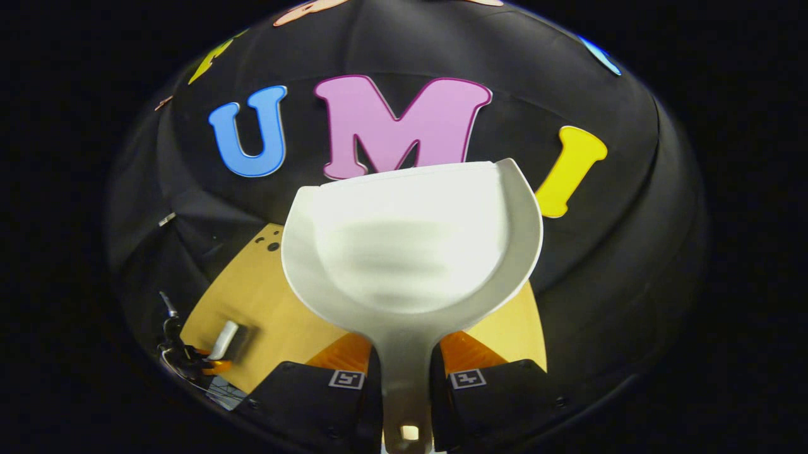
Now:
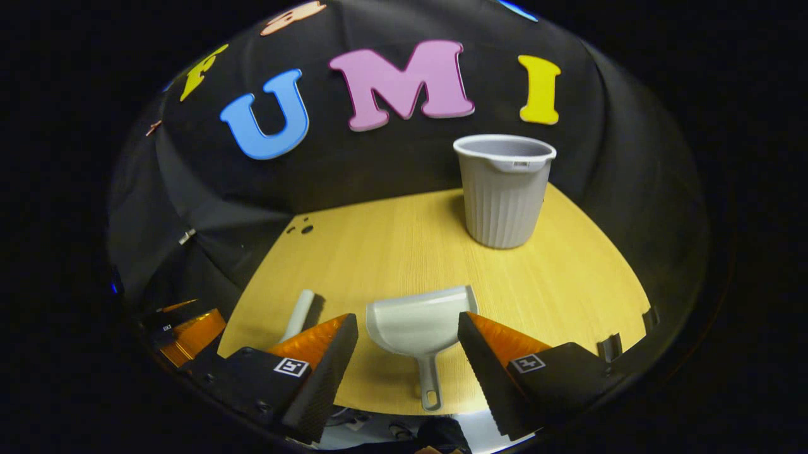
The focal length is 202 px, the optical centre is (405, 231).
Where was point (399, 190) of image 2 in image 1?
hidden
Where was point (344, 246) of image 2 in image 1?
hidden
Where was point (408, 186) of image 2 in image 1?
hidden
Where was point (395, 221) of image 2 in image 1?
hidden
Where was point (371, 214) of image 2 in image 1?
hidden
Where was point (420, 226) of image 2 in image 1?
hidden
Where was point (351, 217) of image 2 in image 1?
hidden
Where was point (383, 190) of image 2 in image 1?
hidden
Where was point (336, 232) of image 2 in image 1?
hidden
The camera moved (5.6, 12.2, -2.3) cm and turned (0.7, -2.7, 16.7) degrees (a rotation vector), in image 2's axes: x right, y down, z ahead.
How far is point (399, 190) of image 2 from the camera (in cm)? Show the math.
Match in image 1: hidden, so can't triangulate
Estimated depth ≈ 68.9 cm
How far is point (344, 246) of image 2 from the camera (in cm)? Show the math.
Match in image 1: hidden, so can't triangulate
Estimated depth ≈ 58.4 cm
